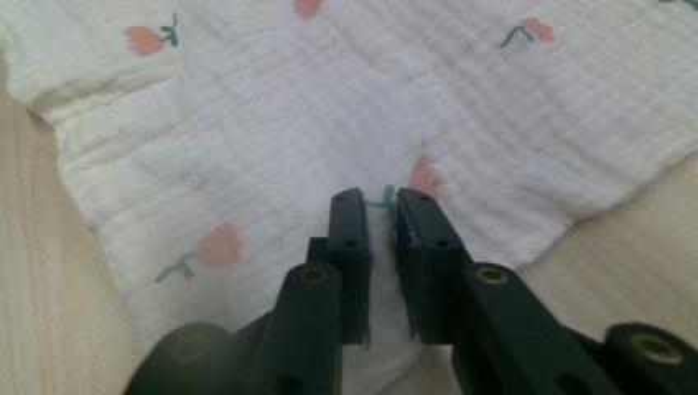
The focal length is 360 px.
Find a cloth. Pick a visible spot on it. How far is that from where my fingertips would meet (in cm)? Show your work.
Where the fingertips would meet: pixel (376, 217), depth ≈ 11.2 cm
Cloth: pixel (247, 140), depth ≈ 11.2 cm
Ahead = object depth − fingertip depth = 11.2 − 11.2 = 0.0 cm
Right of the fingertips ≈ -4.0 cm
Down from the fingertips ≈ -2.4 cm
Straight-line distance = √(ahead² + right² + down²) = √(0.0² + (-4.0)² + (-2.4)²) = 4.7 cm
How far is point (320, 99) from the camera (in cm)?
12.2
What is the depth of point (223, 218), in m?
0.098
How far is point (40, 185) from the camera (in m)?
0.129
